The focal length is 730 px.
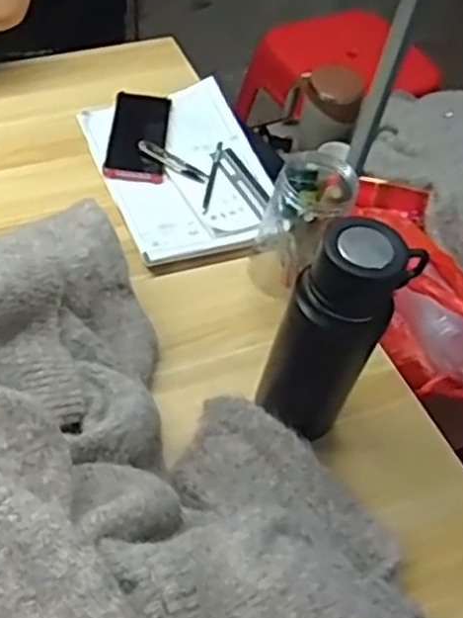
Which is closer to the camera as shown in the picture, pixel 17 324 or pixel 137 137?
pixel 17 324

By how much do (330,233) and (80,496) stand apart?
11.13 inches

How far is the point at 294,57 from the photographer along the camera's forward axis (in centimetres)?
160.9

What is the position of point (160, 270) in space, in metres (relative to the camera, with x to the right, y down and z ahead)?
(-0.084, -0.044, 0.845)

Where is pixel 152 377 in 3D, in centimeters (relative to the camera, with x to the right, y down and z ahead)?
(-8.4, 7.2, 75.6)

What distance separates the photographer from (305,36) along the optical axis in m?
1.591

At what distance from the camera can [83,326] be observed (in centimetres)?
70.7

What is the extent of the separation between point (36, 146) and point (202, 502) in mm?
541

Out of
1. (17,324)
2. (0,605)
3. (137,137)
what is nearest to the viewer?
(0,605)

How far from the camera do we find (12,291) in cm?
62.8

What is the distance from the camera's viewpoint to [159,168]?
3.088ft

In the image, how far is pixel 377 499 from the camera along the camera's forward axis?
76.0 cm

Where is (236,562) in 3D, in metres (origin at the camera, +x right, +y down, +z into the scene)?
(0.003, 0.179, 0.514)

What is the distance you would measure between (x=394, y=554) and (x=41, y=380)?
1.142 ft

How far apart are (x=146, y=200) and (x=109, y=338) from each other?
0.250 metres

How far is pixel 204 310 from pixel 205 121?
1.034 feet

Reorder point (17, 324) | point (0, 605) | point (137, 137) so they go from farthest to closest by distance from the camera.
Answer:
1. point (137, 137)
2. point (17, 324)
3. point (0, 605)

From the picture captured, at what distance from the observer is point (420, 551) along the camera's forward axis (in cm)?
74.1

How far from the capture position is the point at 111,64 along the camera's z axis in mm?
1047

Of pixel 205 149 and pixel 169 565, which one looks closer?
pixel 169 565

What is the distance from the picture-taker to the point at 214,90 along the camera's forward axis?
3.380 ft

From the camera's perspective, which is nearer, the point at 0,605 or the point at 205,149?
the point at 0,605
